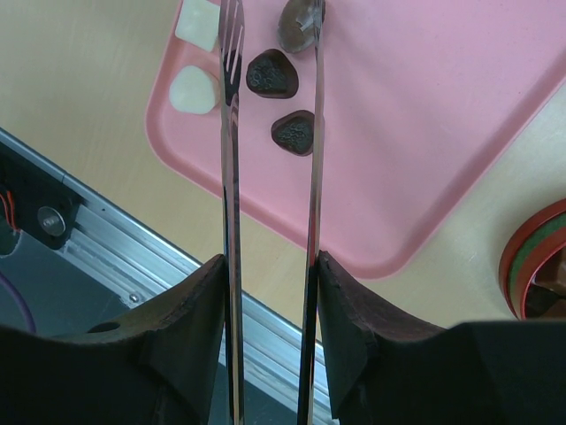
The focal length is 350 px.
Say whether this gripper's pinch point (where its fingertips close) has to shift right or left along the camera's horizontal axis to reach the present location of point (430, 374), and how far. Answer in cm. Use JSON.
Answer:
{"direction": "right", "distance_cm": 2.1}

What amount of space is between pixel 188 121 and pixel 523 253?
0.244 meters

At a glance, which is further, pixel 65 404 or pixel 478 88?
pixel 478 88

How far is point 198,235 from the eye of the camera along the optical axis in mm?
299

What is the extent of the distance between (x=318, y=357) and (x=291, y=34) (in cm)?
26.3

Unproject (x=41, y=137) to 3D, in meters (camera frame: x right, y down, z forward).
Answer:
(-0.211, -0.067, 0.300)

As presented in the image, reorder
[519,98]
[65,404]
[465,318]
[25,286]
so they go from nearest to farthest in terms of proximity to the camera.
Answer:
1. [65,404]
2. [519,98]
3. [465,318]
4. [25,286]

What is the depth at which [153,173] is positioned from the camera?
0.939 feet

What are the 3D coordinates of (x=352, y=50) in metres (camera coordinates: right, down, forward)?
(0.042, -0.101, 0.214)

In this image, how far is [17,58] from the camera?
276mm

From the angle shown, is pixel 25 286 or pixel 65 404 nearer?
pixel 65 404

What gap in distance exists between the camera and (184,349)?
75mm

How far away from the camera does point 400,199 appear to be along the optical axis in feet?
0.793

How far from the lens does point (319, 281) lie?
4.80 inches

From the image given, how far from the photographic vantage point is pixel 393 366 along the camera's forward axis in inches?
1.87

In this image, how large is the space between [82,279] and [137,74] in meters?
0.219

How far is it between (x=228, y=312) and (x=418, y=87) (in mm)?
174

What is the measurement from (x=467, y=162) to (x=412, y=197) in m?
0.040

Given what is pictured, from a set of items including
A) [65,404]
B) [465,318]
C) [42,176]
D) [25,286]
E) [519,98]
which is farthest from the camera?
[25,286]

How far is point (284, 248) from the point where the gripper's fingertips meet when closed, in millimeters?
134

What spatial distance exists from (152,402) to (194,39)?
0.214 m

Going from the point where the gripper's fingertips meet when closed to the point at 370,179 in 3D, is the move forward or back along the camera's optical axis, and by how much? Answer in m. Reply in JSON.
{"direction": "forward", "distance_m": 0.093}

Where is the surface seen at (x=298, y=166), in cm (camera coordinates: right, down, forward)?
(1.0, -3.5, 25.1)

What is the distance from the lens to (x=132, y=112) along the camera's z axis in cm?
27.0

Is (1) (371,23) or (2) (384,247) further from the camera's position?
(2) (384,247)

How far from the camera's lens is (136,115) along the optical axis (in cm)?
27.0

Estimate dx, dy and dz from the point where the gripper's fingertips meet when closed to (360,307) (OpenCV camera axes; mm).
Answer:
(24, 4, -63)
